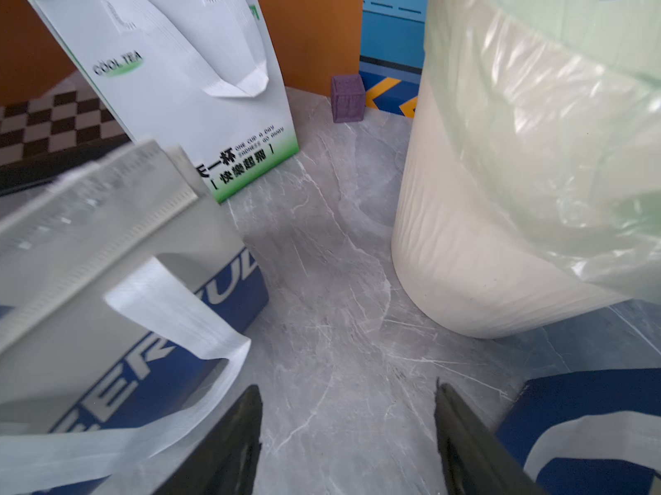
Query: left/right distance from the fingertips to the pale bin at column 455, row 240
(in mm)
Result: right by 82 millimeters
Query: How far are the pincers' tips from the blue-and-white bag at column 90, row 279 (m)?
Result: 0.116 meters
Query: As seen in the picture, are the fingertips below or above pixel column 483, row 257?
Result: below
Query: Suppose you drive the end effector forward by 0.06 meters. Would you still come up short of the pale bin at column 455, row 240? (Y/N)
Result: Y
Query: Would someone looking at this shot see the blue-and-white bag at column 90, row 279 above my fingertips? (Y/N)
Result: Y
